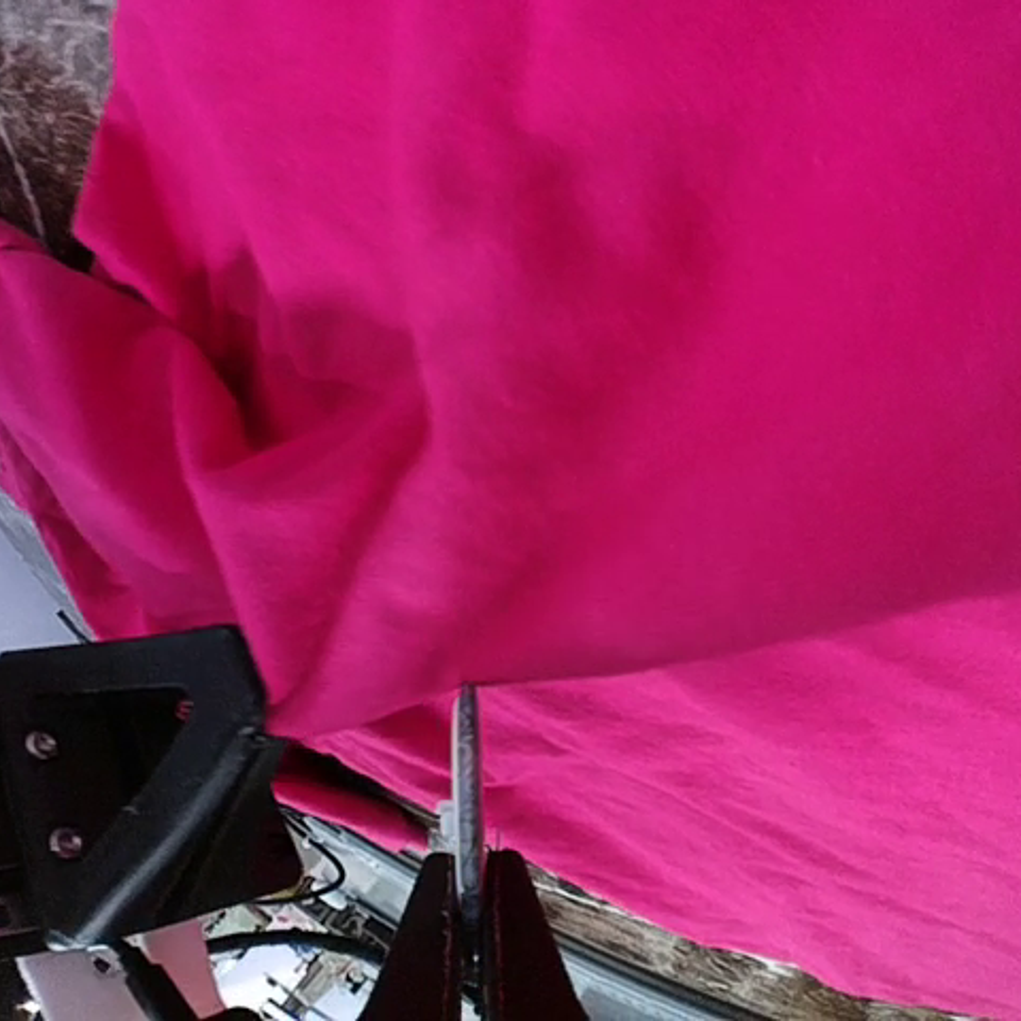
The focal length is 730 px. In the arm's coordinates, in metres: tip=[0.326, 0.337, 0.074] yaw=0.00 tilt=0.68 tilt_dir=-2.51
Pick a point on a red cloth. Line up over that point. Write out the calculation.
Red cloth: pixel (692, 360)
Going straight down, the gripper lands at: (634, 631)
Offset right in the image ≈ -0.001 m
Offset up in the image ≈ 0.058 m
Image right, in the arm's axes = (cos(yaw), sin(yaw)) = (cos(0.00), sin(0.00)) = (1.000, 0.000)
Image up, in the arm's axes = (-sin(yaw), cos(yaw)) = (0.000, 1.000)
Move = offset right × image right + offset up × image up = -0.001 × (1.000, 0.000) + 0.058 × (0.000, 1.000) = (-0.001, 0.058) m
Goal = tip + move = (0.326, 0.337) + (-0.001, 0.058) = (0.325, 0.395) m
Distance to move = √((-0.001)² + 0.058²) = 0.058 m
Lined up to begin with (within 0.02 m)? 0.058 ≥ 0.02, so no
